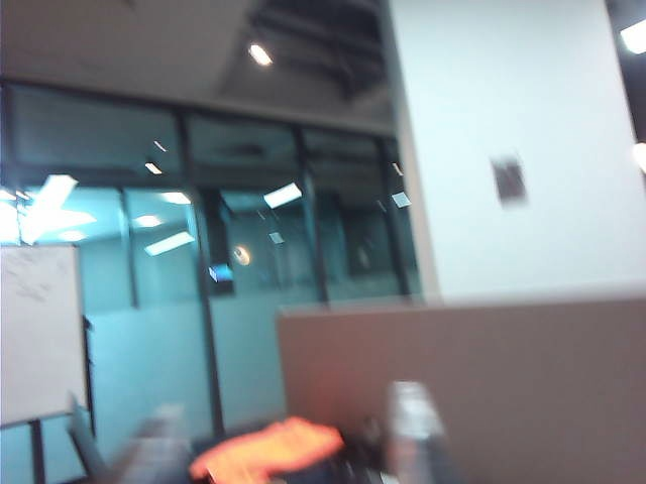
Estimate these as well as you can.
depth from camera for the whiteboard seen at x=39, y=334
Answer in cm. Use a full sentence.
The depth of the whiteboard seen at x=39, y=334 is 223.3 cm.
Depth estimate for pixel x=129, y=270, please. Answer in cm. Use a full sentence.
Seen from the camera, pixel x=129, y=270 lies at a depth of 317.7 cm.
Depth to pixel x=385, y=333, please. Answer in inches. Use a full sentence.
In this image, the depth of pixel x=385, y=333 is roughly 33.3 in.
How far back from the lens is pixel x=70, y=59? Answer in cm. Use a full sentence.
Pixel x=70, y=59 sits 251.6 cm from the camera.
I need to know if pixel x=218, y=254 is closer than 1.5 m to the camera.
no
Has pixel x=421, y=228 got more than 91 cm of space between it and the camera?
yes
